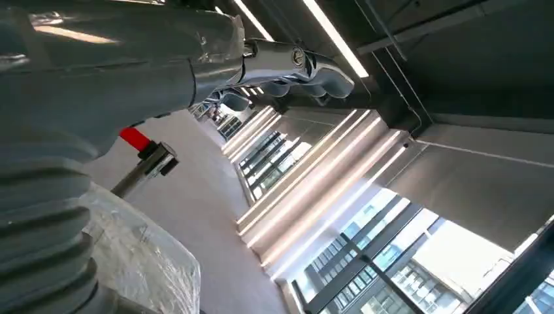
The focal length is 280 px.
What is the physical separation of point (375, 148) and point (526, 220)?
153.9 centimetres

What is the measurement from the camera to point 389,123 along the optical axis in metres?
3.33

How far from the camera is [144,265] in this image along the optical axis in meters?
0.40

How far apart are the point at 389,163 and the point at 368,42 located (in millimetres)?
1343

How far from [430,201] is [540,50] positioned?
1433 millimetres

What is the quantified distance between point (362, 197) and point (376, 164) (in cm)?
41.4

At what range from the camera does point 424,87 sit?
3.24 meters

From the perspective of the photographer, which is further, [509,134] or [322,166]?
[322,166]

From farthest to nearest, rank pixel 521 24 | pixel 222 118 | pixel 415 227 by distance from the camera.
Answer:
1. pixel 222 118
2. pixel 415 227
3. pixel 521 24

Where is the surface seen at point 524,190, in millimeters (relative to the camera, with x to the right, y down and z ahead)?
(1879, 249, 2134)

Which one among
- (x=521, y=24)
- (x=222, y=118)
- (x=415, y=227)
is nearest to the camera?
(x=521, y=24)

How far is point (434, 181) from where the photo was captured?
2.74 m

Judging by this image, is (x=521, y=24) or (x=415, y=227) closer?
(x=521, y=24)

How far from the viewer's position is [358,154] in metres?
3.38

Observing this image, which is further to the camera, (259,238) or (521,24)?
(259,238)

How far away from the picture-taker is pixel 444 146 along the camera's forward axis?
2.85 metres

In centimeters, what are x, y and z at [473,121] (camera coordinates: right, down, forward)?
(186.3, -35.4, 268.4)

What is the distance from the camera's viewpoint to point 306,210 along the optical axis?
10.925 feet

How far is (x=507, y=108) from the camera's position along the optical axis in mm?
2416

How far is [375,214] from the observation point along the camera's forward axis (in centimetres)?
321.0

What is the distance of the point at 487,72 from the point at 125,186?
2.99 metres

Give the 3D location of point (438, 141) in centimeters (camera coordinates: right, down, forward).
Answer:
(166.3, -17.2, 294.5)

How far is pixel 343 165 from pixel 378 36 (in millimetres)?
1453
